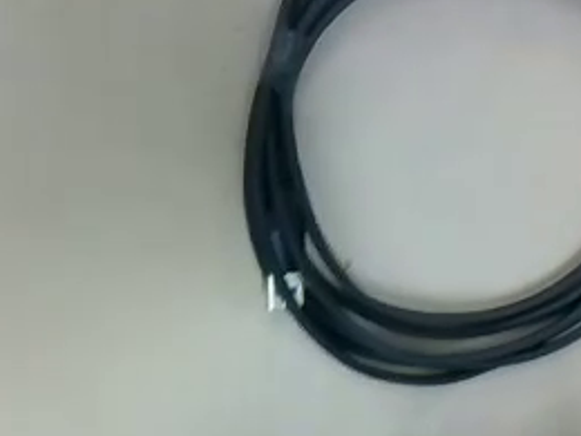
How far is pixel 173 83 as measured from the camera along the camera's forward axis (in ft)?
0.866

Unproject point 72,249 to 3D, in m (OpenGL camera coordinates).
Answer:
(-0.073, -0.010, -0.266)

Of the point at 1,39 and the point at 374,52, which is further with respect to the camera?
the point at 374,52

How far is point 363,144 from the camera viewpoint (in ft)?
0.912

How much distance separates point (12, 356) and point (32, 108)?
0.087 m

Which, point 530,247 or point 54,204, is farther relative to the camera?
point 530,247

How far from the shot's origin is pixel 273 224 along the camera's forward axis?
0.267 metres

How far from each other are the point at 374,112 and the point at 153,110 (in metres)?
0.075

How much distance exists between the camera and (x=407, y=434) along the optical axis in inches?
11.73

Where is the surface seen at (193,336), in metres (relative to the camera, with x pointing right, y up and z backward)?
(-0.033, -0.041, -0.278)

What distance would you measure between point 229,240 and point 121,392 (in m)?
0.066

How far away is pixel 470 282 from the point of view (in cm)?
29.2

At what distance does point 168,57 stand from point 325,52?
0.172ft

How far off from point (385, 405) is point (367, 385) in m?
0.011

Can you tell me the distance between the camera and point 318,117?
0.898 ft

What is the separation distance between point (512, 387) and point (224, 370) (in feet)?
0.370

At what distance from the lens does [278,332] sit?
0.283 m

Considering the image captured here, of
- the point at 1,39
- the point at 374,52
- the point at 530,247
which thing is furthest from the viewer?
the point at 530,247

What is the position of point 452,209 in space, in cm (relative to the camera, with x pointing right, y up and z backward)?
(5.8, 0.4, -28.7)

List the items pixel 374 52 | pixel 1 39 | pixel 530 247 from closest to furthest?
1. pixel 1 39
2. pixel 374 52
3. pixel 530 247

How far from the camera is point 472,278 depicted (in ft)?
0.959

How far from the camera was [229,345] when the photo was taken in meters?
0.281

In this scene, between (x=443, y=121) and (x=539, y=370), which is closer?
(x=443, y=121)
